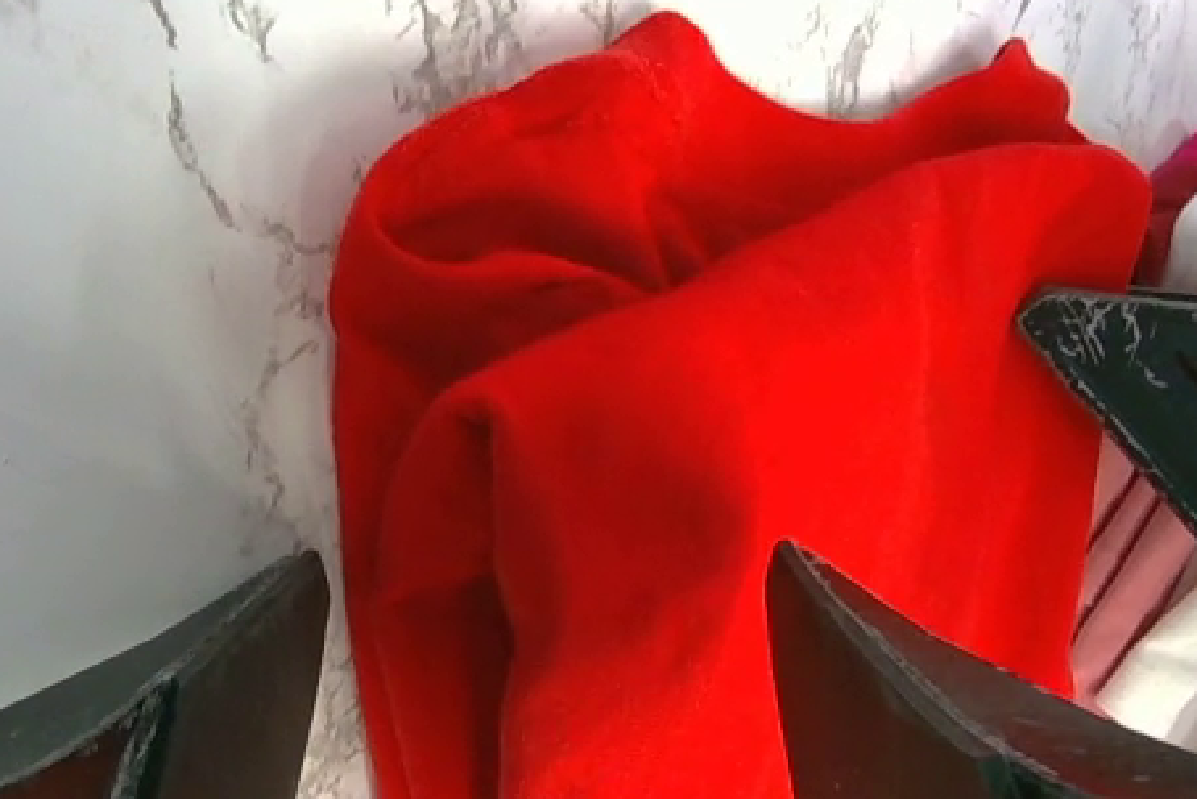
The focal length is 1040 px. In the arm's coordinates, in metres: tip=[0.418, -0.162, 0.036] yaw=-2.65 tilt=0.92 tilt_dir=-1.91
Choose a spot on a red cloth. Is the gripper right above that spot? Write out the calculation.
Red cloth: at (668, 325)
Where the gripper would land: (538, 579)
Gap right in the image ≈ 0.019 m
Gap up in the image ≈ 0.035 m
Image right, in the arm's axes = (cos(yaw), sin(yaw)) = (cos(-2.65), sin(-2.65)) = (-0.882, -0.472)
Image up, in the arm's axes = (-sin(yaw), cos(yaw)) = (0.472, -0.882)
Move = gap right × image right + gap up × image up = 0.019 × (-0.882, -0.472) + 0.035 × (0.472, -0.882) = (0.000, -0.040) m
New position = tip + move = (0.418, -0.162) + (0.000, -0.040) = (0.418, -0.202) m
Distance to move = √(0.000² + (-0.040)²) = 0.040 m
Lined up (within 0.02 m)? 0.040 ≥ 0.02, so no
